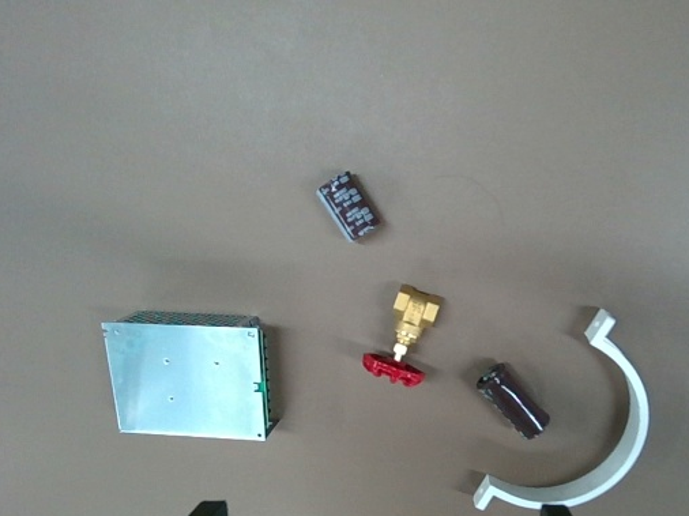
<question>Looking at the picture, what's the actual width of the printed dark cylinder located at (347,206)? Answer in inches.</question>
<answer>The printed dark cylinder located at (347,206): about 1.2 inches.</answer>
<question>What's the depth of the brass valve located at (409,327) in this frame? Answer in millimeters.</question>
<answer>414 millimeters from the camera.</answer>
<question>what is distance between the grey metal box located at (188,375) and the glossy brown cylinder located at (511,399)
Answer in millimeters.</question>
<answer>It's about 261 millimeters.</answer>
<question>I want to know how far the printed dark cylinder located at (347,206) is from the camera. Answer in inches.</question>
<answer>The camera is 15.3 inches from the printed dark cylinder located at (347,206).</answer>
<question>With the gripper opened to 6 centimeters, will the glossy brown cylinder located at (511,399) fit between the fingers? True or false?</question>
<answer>True.</answer>
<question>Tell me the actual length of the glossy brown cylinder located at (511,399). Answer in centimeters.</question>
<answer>I make the glossy brown cylinder located at (511,399) about 6.6 centimeters.</answer>
